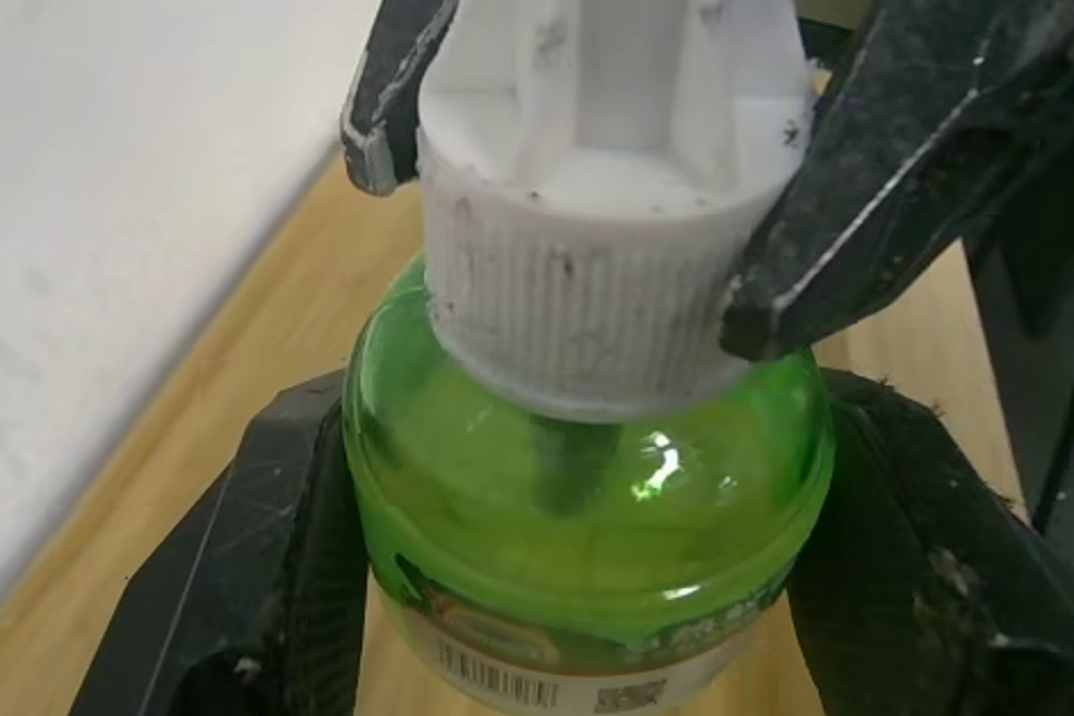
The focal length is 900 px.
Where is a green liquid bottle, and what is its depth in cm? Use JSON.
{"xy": [575, 568], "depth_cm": 6.4}
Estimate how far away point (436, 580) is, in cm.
6.8
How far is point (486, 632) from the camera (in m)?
0.069
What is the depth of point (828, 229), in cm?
6.1
